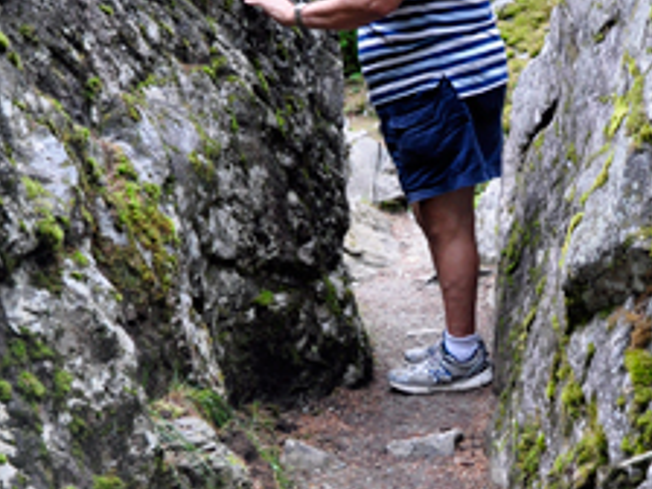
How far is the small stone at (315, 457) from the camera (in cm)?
677.0
